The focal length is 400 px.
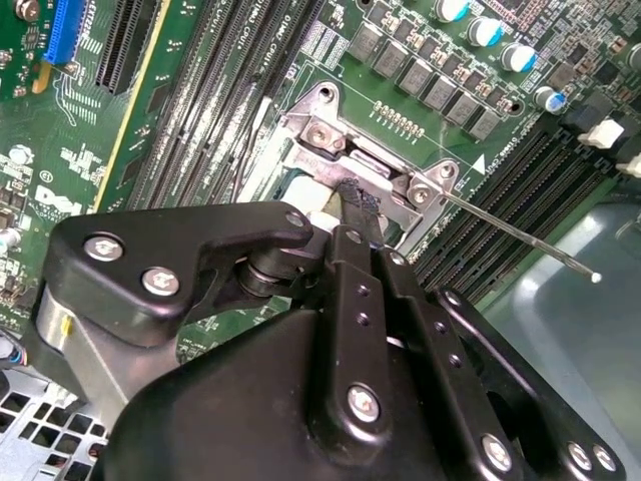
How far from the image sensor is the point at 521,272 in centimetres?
18.0

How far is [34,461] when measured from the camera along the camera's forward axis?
22.5 cm

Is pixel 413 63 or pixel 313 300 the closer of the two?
pixel 313 300

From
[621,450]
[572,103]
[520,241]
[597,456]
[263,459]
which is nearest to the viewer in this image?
[263,459]

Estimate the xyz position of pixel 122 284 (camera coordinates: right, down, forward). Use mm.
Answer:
(-32, 8, 65)

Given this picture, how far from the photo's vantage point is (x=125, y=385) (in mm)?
63

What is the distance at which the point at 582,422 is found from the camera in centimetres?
8.9

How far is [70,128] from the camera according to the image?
152mm

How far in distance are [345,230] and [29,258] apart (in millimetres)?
157

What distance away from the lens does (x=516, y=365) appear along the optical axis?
0.100 m

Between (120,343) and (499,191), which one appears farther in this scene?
(499,191)

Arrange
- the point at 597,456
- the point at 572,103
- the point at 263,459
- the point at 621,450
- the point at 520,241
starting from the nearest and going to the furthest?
the point at 263,459 → the point at 597,456 → the point at 621,450 → the point at 572,103 → the point at 520,241

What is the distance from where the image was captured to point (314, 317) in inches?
3.44

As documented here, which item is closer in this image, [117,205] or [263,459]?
[263,459]

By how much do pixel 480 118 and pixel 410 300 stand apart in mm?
77

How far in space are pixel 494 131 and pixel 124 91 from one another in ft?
0.445

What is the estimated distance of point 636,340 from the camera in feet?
0.427

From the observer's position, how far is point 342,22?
0.131m

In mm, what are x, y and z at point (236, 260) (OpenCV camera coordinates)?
(-20, 5, 99)

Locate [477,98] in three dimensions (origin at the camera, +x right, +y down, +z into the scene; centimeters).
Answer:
(5.6, -5.0, 14.0)

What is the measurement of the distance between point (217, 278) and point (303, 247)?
0.028 metres

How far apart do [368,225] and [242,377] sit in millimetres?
84

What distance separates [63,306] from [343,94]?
111 millimetres
